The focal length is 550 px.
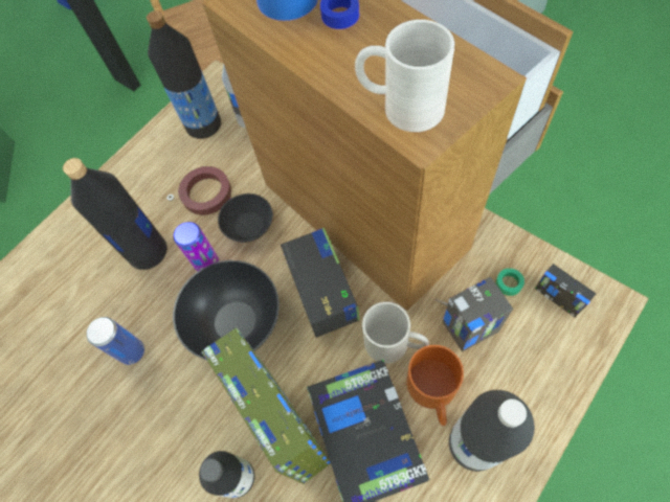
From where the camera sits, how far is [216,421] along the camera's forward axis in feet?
3.236

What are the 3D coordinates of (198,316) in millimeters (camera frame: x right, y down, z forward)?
(-265, 127, 1058)

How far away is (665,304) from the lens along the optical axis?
1.849m

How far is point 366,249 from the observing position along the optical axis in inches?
38.40

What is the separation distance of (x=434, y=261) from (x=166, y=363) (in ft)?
1.774

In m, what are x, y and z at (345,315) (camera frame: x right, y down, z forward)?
(0.020, 0.117, 0.995)

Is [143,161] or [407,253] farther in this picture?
[143,161]

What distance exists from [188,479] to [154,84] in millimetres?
2007

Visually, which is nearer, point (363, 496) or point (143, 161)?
point (363, 496)

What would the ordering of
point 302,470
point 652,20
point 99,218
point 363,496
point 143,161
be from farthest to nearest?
point 652,20 → point 143,161 → point 99,218 → point 363,496 → point 302,470

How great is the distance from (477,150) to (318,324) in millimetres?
434

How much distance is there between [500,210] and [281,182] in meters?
1.207

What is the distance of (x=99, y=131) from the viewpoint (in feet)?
7.824

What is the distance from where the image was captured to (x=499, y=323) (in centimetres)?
95.4

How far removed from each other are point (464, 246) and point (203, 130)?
64.6cm

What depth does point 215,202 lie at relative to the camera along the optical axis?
1167 millimetres

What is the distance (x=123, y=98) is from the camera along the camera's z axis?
2.459 m

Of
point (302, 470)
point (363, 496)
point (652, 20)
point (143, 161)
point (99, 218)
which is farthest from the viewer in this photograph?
point (652, 20)

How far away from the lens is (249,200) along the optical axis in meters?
1.162

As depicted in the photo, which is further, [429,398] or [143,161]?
[143,161]

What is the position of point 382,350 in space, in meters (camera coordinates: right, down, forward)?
(0.082, 0.172, 0.937)

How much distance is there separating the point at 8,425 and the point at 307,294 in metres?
0.607

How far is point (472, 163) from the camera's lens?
741 millimetres
